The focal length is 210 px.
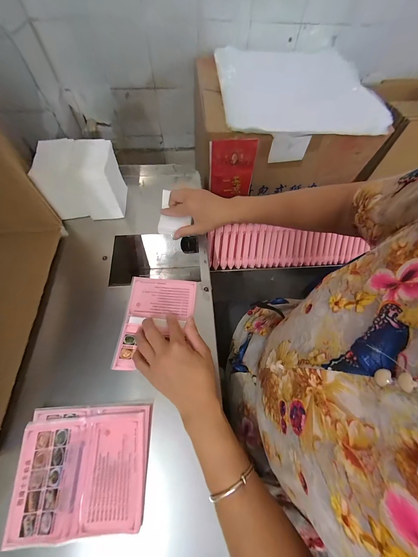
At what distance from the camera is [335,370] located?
17.6cm

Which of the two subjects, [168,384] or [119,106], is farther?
[119,106]

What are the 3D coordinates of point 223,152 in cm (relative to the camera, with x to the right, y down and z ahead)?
(3.7, -32.9, 55.2)

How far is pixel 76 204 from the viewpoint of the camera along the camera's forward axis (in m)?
0.429

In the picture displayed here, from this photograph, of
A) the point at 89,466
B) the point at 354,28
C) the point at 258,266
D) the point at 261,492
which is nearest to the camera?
the point at 261,492

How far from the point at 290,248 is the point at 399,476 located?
1.570 feet

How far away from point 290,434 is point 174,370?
0.508 feet

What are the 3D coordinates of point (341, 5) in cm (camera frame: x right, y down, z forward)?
(37.4, -77.3, 59.6)

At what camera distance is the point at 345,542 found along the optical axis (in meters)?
0.139

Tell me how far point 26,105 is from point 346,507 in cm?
100.5

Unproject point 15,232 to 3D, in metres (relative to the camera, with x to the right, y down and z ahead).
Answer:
(-0.399, -0.095, 0.435)

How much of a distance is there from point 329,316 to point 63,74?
0.998 meters

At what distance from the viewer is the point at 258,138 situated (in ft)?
1.721

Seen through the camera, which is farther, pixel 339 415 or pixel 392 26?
pixel 392 26

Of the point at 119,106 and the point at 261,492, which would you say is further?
the point at 119,106

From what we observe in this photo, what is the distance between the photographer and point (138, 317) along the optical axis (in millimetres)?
364

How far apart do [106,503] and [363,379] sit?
338 millimetres

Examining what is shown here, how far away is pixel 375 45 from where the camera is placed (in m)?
0.703

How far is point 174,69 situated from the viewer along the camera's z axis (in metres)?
0.670

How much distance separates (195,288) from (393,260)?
0.923ft

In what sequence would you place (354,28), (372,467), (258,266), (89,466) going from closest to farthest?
(372,467) < (89,466) < (258,266) < (354,28)

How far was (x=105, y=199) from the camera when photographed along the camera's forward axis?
42.2 cm

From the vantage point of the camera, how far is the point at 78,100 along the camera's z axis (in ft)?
2.362
